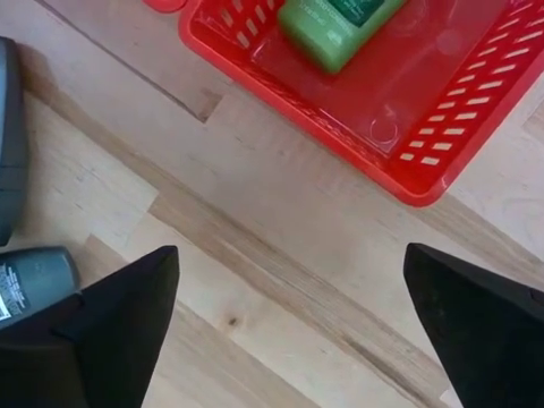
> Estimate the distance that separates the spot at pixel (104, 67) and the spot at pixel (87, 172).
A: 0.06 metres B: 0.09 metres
A: 0.06 metres
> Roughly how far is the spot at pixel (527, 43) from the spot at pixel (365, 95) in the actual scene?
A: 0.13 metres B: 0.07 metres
B: 0.07 metres
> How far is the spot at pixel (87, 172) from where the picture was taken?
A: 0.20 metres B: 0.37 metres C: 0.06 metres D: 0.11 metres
A: 0.20 metres
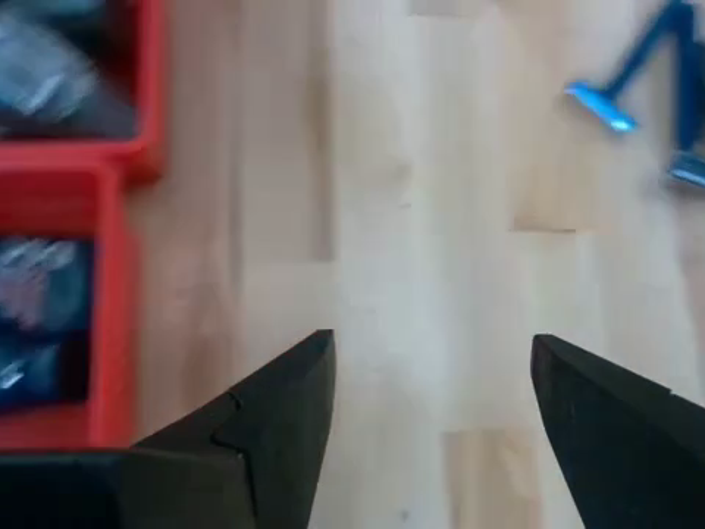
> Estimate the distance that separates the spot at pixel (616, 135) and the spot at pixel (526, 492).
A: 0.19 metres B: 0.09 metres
A: 0.19 metres
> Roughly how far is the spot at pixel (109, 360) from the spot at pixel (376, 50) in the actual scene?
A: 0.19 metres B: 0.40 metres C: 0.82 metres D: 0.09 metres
A: 0.19 metres
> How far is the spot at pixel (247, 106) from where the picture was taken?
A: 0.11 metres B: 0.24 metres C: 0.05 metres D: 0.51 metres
B: 0.24 metres
